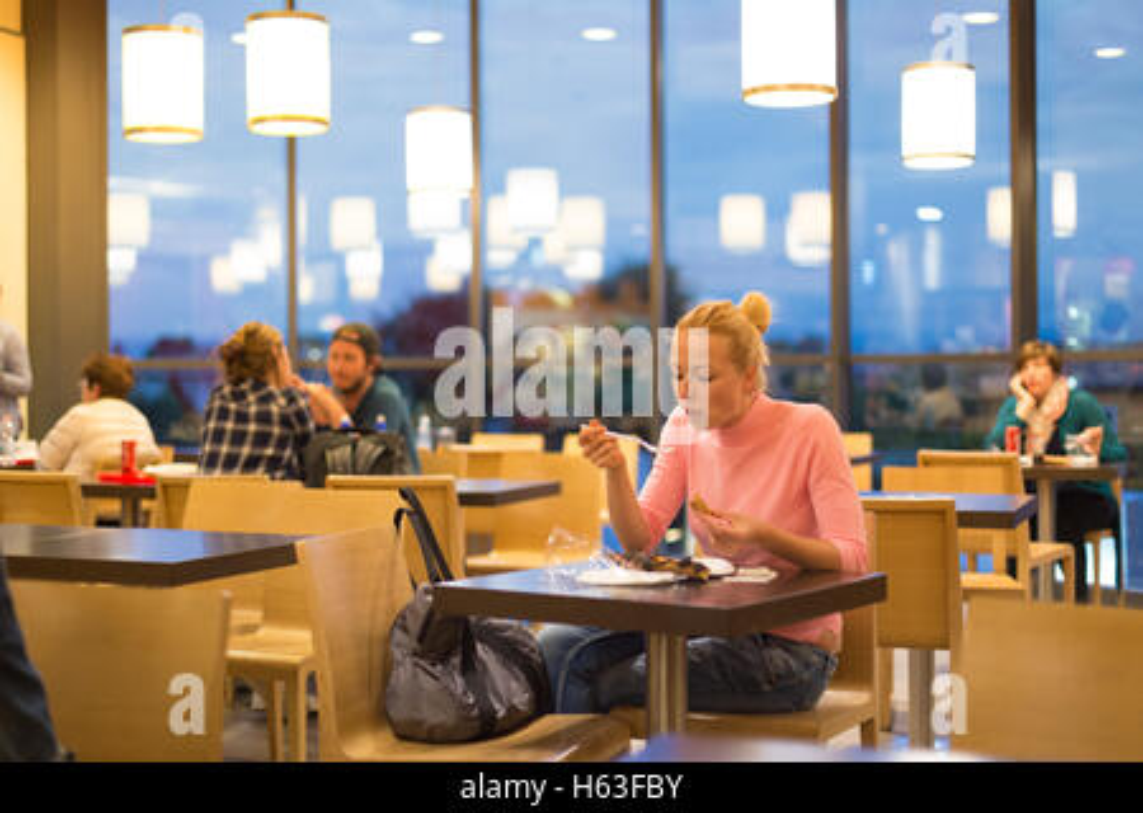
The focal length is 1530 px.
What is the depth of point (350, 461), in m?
4.871
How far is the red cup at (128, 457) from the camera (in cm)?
569.9
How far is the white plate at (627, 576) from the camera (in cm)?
275.4
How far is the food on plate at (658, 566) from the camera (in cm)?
285.0
